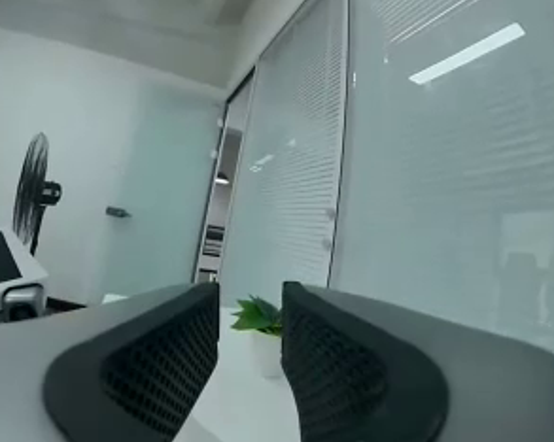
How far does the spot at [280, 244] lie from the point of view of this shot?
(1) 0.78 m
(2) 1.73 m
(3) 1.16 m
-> 3
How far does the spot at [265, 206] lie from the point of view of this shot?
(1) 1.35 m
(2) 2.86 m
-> 1
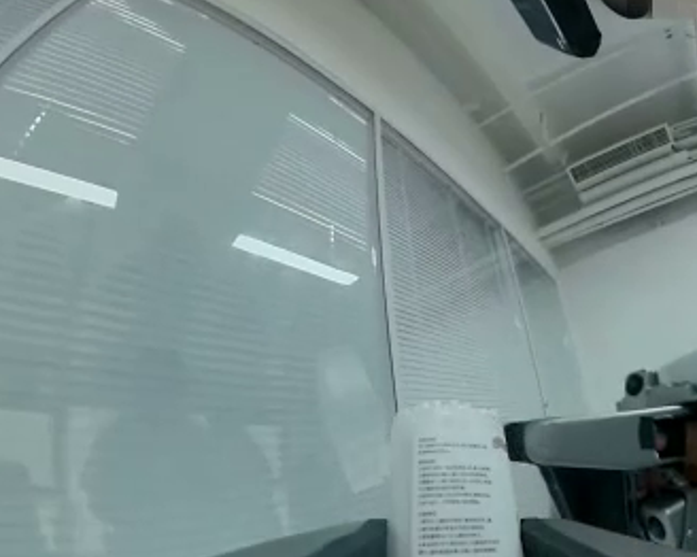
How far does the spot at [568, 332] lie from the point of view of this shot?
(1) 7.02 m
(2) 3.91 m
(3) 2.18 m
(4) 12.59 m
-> 3
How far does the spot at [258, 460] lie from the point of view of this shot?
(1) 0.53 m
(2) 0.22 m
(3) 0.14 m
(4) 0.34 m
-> 1
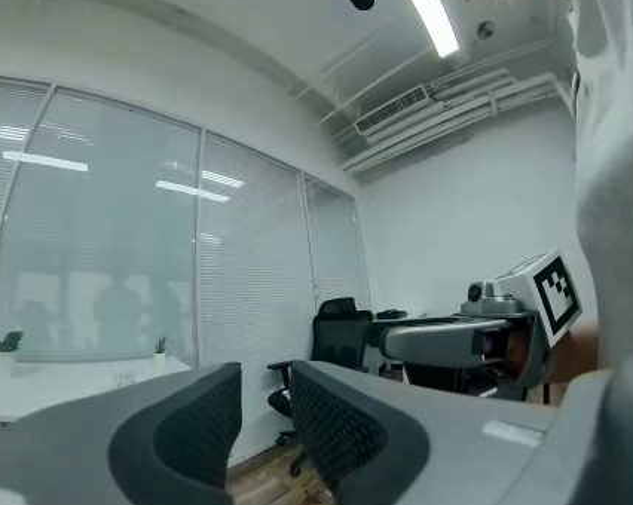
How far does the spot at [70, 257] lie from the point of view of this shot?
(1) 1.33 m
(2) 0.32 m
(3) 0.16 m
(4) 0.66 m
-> 4
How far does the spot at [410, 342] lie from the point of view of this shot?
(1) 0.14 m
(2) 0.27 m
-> 1
